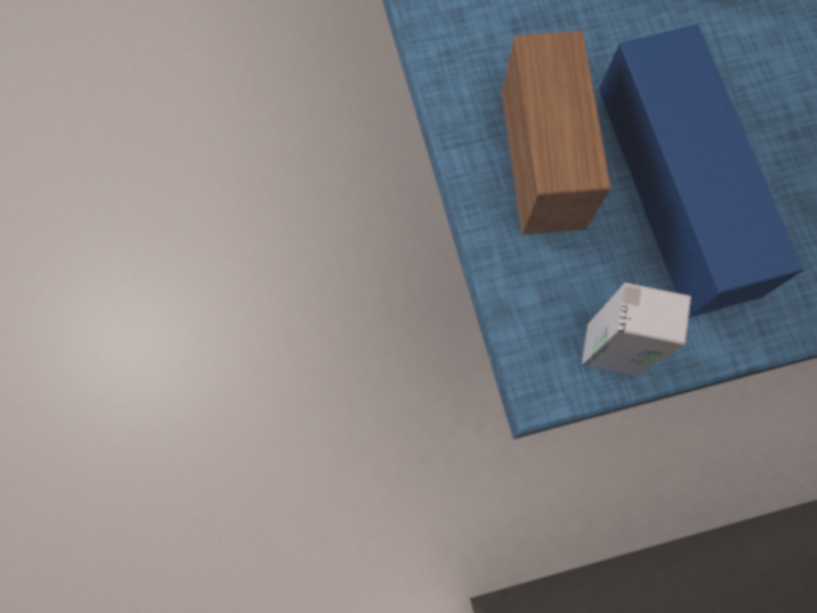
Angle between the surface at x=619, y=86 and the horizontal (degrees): 90
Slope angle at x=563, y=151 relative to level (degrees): 0
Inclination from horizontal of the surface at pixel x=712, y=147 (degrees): 0
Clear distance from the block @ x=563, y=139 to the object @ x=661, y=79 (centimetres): 2.1
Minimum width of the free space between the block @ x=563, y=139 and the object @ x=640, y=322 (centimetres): 5.5
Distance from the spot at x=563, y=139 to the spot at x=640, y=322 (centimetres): 10.5
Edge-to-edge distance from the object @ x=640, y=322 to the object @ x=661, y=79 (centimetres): 2.6
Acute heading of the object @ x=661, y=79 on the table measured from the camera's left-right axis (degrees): 75
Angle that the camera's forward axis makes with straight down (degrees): 16
